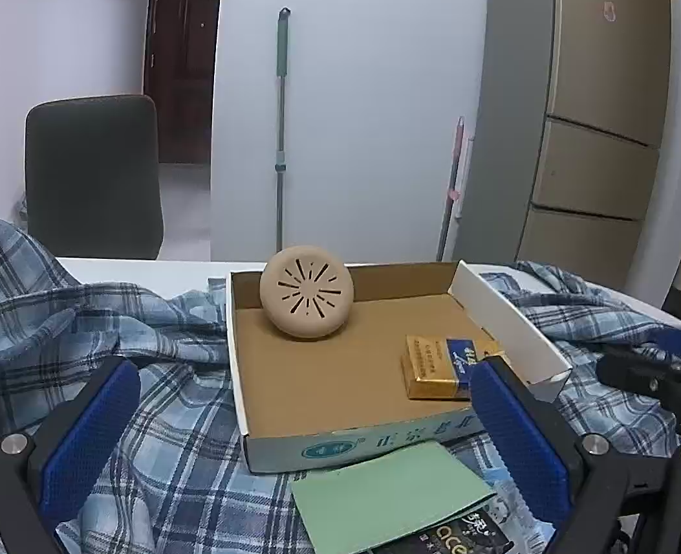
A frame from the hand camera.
Looking through the camera, the spot at (188, 528) is about 0.17 m away.
Measured from the camera, the spot at (585, 28) is 0.76 m away.
Looking at the spot at (79, 88) and the spot at (330, 67), the camera sits closer to the spot at (330, 67).
The segment joining the spot at (330, 67) and the spot at (383, 104) has a length of 0.23 m.
The estimated depth of the spot at (158, 26) from the camera is 3.06 m.
